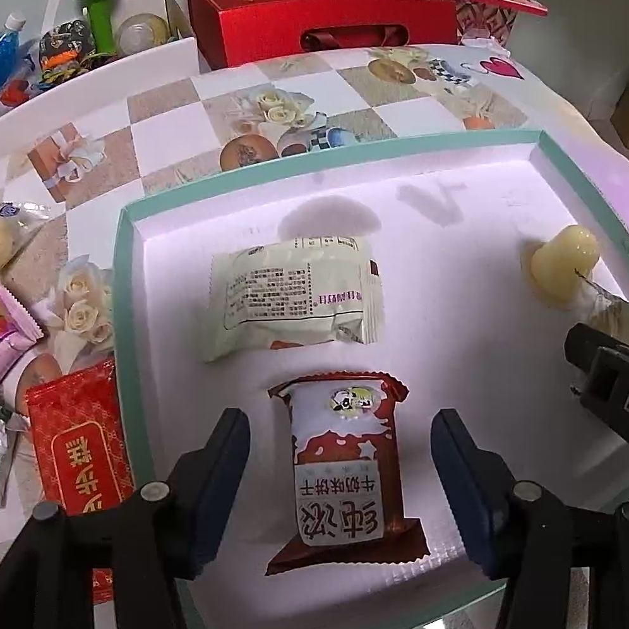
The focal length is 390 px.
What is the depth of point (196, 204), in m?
0.207
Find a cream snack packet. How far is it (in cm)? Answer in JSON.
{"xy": [293, 298], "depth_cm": 17.6}
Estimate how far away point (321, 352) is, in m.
0.185
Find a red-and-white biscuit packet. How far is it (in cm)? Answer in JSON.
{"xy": [344, 475], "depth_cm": 13.5}
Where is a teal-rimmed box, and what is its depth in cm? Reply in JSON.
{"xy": [122, 288], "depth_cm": 17.1}
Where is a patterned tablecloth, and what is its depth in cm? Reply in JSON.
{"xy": [213, 112], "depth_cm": 26.7}
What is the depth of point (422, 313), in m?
0.196
